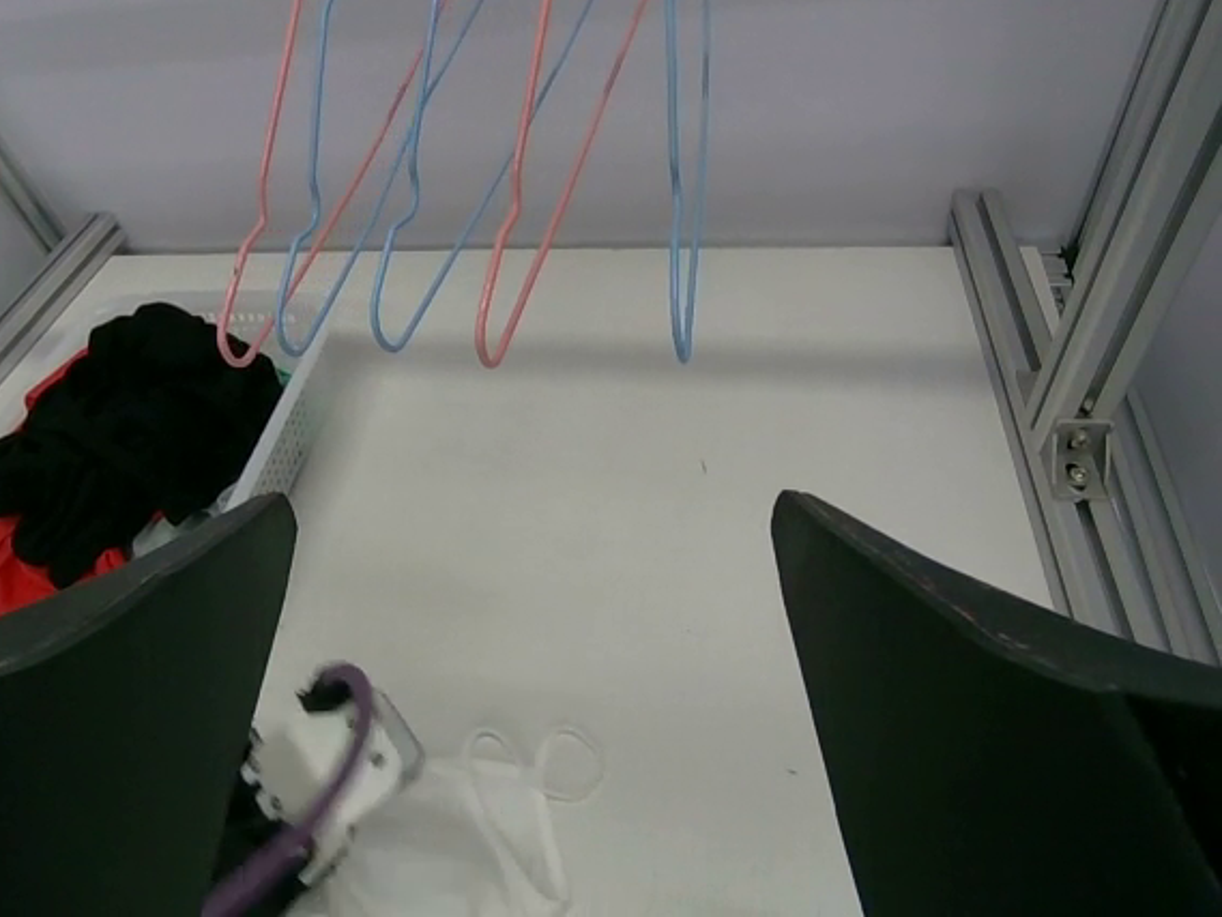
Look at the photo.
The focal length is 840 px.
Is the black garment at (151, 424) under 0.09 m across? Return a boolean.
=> False
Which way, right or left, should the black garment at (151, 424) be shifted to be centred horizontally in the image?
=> Right
